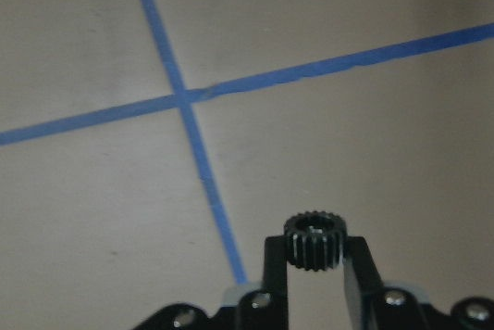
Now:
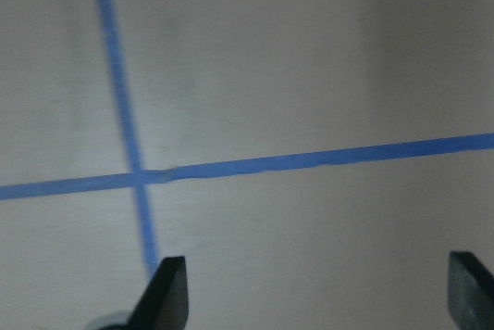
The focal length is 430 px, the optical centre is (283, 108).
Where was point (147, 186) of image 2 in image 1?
[192, 105]
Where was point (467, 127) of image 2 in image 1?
[491, 14]
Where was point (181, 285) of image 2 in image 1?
on the gripper
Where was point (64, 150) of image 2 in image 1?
[108, 79]
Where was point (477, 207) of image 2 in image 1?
out of view
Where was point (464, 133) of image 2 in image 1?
[488, 21]
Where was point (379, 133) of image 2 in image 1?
[406, 30]
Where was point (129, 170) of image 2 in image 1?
[172, 91]
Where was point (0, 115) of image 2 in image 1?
[43, 51]
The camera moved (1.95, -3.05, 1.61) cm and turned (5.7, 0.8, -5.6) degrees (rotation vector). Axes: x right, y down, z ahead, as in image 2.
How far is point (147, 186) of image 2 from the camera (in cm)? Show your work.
In image 1: (192, 105)
Lens distortion: small
Corrected for the turn = (192, 105) rotated by (-5.7, -0.8, 5.6) degrees = (184, 139)
Parallax in y = 139 - 186 = -47 px
Pixels from centre = 139 - 108 = 31 px
Depth = (focal length * move down - pixels from centre * move ahead) / parallax = (430 * (-3.05) - 31 * 1.61) / (-47) = (-1311.5 - 49.91) / (-47) = -1361.41 / (-47) = 29.0 cm
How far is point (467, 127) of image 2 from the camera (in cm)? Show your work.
In image 1: (491, 14)
Lens distortion: small
Corrected for the turn = (491, 14) rotated by (-5.7, -0.8, 5.6) degrees = (487, 78)
Parallax in y = 78 - 127 = -49 px
Pixels from centre = 78 - 108 = -30 px
Depth = (focal length * move down - pixels from centre * move ahead) / parallax = (430 * (-3.05) - (-30) * 1.61) / (-49) = (-1311.5 - (-48.3)) / (-49) = -1263.2 / (-49) = 25.8 cm
